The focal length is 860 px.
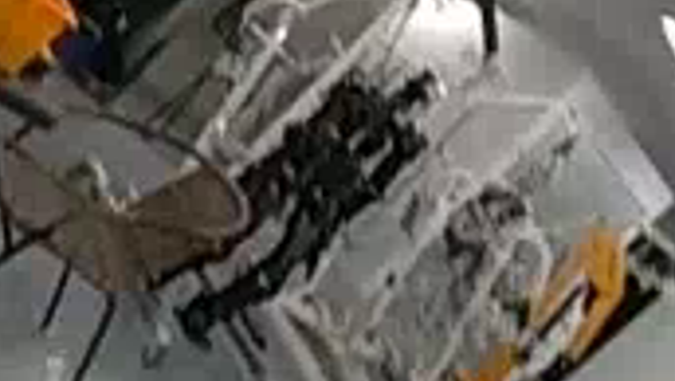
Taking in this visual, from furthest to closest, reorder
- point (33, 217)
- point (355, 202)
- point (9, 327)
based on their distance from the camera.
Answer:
point (355, 202) > point (9, 327) > point (33, 217)

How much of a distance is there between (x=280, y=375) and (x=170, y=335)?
0.954 meters

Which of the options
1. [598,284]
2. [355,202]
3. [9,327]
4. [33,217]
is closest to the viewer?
[33,217]

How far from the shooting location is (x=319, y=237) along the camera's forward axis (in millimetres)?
3404

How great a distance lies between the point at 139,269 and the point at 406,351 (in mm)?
3612

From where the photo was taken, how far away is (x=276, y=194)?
3210 mm

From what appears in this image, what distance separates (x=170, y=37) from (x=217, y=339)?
6.616 feet

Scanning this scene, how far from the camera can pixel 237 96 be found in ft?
12.099

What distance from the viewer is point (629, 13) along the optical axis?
18.763 ft

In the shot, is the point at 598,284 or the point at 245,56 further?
the point at 598,284

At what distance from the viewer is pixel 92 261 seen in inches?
78.63

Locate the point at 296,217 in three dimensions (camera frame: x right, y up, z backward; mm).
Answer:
(-170, -102, -3345)

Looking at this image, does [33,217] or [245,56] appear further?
[245,56]

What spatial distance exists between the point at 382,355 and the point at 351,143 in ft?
7.585

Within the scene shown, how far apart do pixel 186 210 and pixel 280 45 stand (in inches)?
78.14

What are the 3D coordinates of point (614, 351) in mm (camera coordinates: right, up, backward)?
(2703, -1575, -9438)

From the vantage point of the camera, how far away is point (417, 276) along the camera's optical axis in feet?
17.461

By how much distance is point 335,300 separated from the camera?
5283 millimetres

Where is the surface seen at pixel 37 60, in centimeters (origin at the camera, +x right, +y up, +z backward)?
(-59.6, 25.4, -161.3)

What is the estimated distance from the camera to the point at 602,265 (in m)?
6.157

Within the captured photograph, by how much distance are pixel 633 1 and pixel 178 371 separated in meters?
3.836

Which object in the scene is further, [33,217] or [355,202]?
[355,202]

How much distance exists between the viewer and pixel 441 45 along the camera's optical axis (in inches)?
225.14
